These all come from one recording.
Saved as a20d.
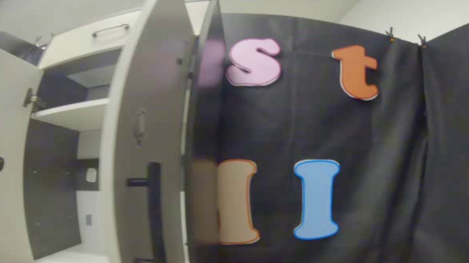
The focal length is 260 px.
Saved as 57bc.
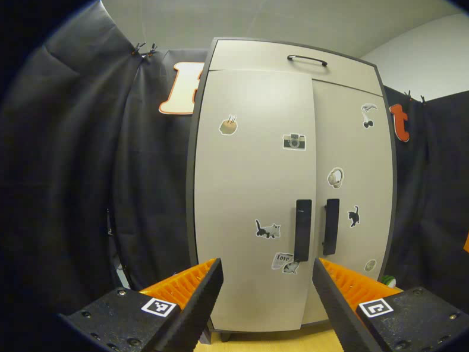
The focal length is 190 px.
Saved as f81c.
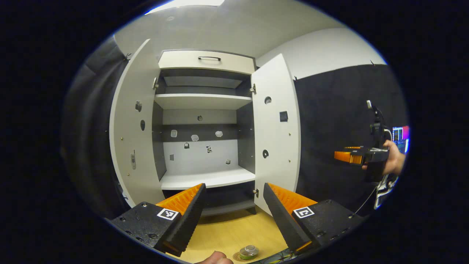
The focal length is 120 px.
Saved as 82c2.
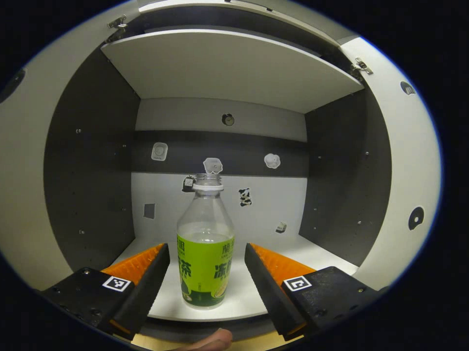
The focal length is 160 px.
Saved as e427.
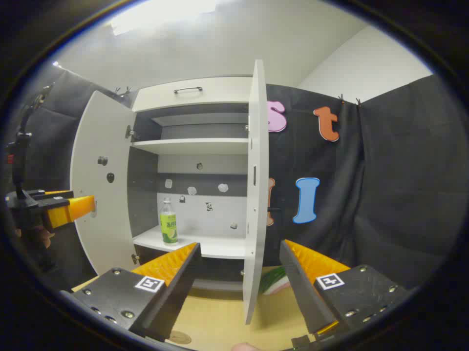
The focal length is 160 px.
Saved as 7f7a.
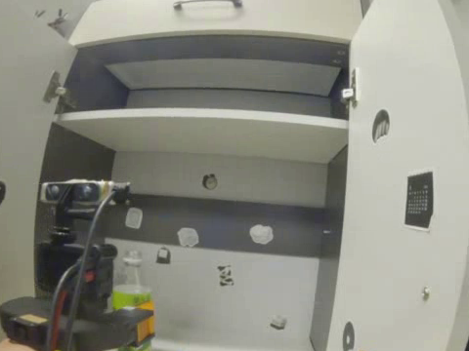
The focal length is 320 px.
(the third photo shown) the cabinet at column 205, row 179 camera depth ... 524 mm.
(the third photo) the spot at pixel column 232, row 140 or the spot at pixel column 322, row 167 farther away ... The spot at pixel column 322, row 167.
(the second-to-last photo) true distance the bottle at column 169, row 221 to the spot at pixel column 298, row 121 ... 920 mm.
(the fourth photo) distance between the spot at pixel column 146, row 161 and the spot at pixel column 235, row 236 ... 314 mm.
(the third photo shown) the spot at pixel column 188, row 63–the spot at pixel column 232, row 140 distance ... 595 mm.
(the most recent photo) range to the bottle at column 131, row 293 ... 443 mm.
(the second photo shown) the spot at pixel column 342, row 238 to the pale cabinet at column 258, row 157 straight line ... 283 mm.
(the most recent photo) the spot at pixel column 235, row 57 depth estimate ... 555 mm.
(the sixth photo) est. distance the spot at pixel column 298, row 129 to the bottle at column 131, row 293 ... 387 mm.
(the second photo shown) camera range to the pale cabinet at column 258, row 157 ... 365 mm.
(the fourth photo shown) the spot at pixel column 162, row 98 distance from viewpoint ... 323 mm.
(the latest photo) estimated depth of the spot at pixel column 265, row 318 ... 635 mm.
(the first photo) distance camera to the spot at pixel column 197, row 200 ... 501 mm.
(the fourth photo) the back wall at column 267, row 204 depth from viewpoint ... 407 mm.
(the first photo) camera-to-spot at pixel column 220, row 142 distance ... 843 mm.
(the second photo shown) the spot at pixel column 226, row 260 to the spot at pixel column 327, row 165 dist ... 313 mm.
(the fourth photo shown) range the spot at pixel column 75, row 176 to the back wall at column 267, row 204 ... 417 mm.
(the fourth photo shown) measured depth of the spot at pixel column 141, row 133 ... 312 mm.
